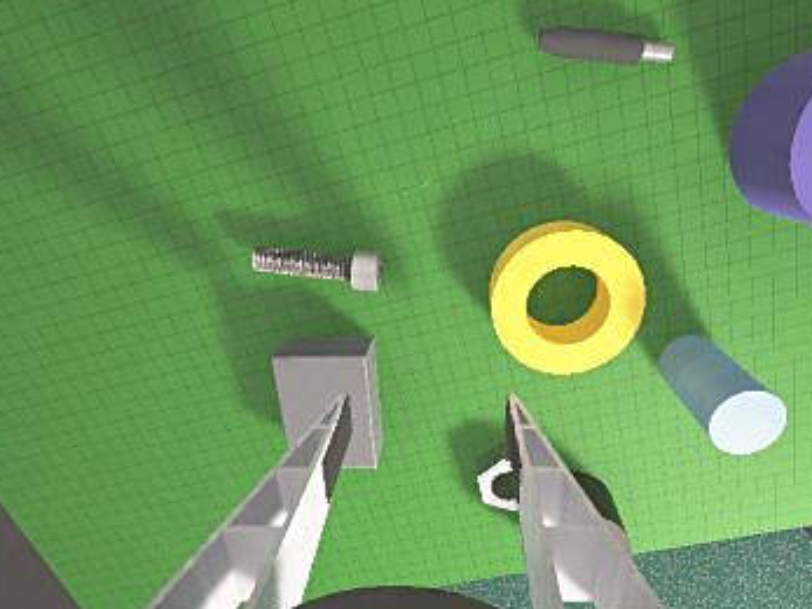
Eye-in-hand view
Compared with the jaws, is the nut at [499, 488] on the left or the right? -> right
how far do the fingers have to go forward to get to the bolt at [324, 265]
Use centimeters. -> 2.7 cm
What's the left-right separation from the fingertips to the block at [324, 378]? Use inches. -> left 1.7 in
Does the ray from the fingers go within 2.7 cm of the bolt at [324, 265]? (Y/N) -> N
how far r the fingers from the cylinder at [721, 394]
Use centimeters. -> 10.3 cm
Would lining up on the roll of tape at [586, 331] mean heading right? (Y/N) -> Y
